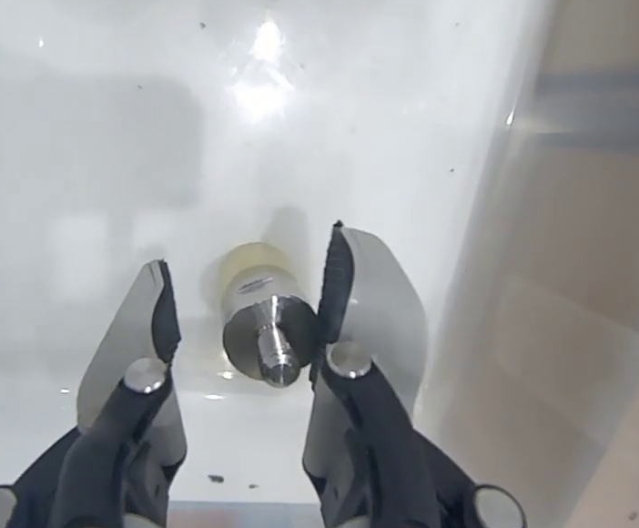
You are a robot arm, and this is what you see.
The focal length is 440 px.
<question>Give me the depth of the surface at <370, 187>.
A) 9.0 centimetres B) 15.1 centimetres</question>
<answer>B</answer>
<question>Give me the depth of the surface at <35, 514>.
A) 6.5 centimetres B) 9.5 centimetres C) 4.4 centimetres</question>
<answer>A</answer>
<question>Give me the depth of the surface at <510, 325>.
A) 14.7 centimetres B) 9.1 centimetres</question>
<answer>A</answer>
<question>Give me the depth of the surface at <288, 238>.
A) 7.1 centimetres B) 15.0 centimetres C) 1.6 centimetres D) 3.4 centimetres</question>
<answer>B</answer>
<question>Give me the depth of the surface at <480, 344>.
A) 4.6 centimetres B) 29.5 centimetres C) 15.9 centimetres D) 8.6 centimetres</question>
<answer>C</answer>
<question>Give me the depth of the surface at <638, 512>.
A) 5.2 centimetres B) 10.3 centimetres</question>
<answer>B</answer>
